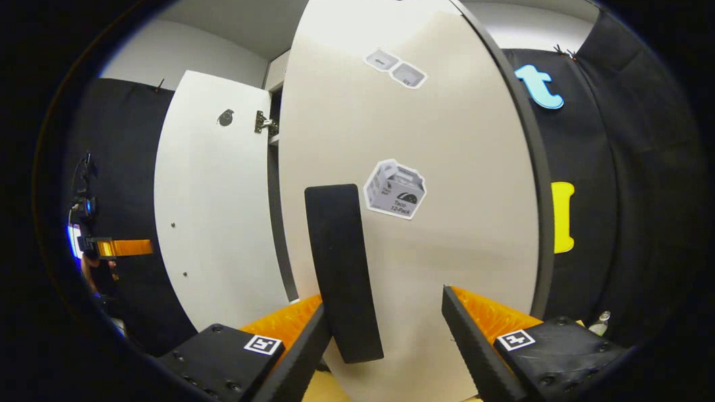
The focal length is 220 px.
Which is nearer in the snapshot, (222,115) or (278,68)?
(222,115)

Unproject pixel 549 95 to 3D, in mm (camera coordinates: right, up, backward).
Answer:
(834, 540, -546)

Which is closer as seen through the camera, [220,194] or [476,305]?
[476,305]

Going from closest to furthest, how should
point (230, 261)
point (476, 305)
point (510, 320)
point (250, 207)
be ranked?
point (510, 320), point (476, 305), point (230, 261), point (250, 207)

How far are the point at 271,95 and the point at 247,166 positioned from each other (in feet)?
0.810

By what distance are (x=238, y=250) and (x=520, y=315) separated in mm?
460

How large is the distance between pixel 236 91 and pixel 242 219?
1.144 feet

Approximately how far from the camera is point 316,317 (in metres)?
0.111

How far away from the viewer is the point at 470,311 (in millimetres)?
98

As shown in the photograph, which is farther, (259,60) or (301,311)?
(259,60)

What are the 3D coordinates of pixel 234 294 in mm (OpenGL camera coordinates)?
(-258, -214, -349)

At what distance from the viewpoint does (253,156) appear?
0.451 metres

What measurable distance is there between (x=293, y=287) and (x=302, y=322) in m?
0.430

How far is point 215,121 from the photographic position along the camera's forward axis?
14.24 inches

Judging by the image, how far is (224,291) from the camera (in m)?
0.331

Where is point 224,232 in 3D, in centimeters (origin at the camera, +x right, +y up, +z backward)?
(-27.1, -7.1, -36.8)

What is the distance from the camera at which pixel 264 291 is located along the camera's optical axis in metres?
0.409

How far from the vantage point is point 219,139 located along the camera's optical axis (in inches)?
14.78

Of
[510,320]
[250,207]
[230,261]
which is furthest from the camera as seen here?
[250,207]

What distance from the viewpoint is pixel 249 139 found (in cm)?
44.1

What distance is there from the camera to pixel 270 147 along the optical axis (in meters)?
0.502

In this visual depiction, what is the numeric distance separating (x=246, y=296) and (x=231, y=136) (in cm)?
38.7

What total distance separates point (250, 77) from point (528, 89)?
1100 millimetres
